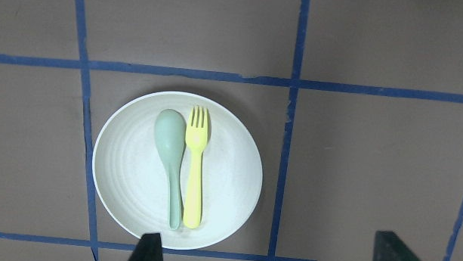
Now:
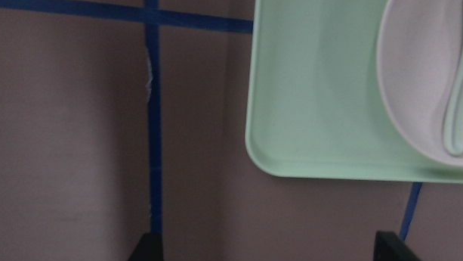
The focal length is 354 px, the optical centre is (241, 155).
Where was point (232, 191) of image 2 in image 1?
out of view
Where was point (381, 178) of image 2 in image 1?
out of view
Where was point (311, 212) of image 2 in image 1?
[435, 18]
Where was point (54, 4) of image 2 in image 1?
out of view
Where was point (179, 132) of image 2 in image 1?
out of view
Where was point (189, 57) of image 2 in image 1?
out of view
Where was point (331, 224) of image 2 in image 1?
[452, 32]
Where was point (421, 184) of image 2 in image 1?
out of view
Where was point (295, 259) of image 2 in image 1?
[417, 65]
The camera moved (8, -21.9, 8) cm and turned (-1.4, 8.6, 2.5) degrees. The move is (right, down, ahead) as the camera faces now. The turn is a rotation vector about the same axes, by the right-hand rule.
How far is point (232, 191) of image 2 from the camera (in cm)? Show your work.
Same point in image 1: out of view, so can't triangulate
Estimated depth ~ 30.5 cm
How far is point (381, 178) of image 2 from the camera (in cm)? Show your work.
Same point in image 1: out of view, so can't triangulate
Estimated depth ~ 31.0 cm
